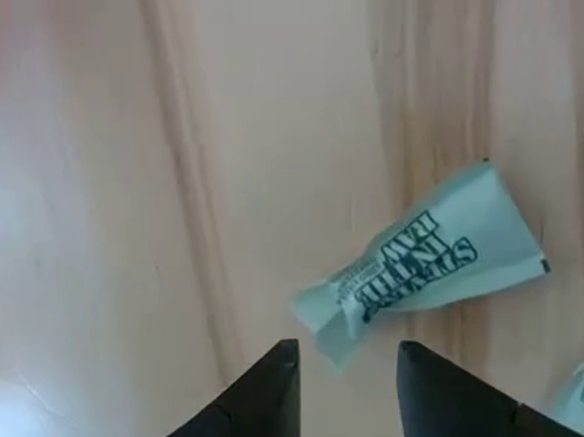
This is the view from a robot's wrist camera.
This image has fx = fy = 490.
In the gripper's forward direction, the gap from the tips to the green-and-white wrapper near (460, 250) measures 0.016 meters.
For the jaws to point directly at the green-and-white wrapper near (460, 250), the camera frame direction is up.
The left-right offset of the green-and-white wrapper near (460, 250) with respect to the end effector is 0.027 meters right.
